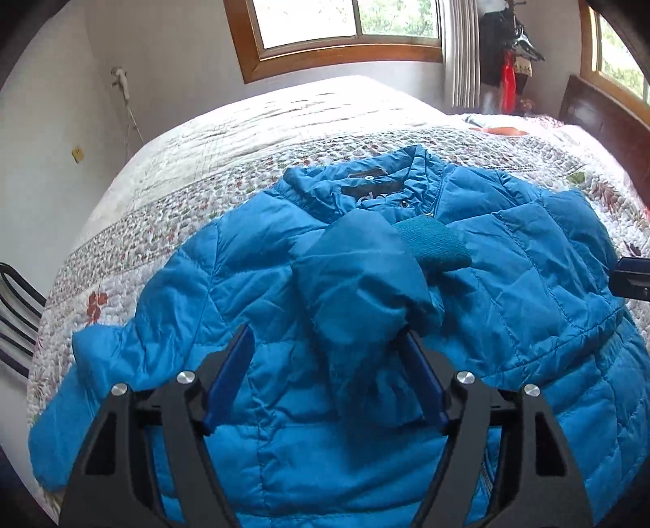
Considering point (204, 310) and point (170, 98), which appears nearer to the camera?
point (204, 310)

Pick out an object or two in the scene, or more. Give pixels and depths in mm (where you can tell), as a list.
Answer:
- bed (228, 134): 501 mm
- bright blue quilted puffer jacket (528, 260): 155 mm
- wood-framed window (345, 36)

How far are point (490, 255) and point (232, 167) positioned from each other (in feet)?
1.26

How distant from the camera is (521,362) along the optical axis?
0.365ft

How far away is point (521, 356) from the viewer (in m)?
0.11

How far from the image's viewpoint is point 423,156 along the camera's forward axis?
258 millimetres

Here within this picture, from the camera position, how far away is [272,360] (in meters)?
0.16

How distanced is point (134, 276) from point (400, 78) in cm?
190.0

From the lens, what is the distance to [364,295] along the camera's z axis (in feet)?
0.37

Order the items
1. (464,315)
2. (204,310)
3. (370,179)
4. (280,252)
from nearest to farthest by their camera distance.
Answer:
(464,315) < (204,310) < (280,252) < (370,179)

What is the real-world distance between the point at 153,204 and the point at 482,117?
62.62 inches

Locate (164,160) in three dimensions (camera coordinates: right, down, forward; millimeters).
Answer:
(-419, -277, 506)

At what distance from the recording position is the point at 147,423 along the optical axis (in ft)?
0.18

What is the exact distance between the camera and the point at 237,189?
321 millimetres

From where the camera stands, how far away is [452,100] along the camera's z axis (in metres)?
1.38

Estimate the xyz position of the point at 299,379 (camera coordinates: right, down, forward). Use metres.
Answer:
(-0.017, 0.071, 0.146)

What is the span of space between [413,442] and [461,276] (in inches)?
4.40

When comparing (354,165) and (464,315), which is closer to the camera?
(464,315)
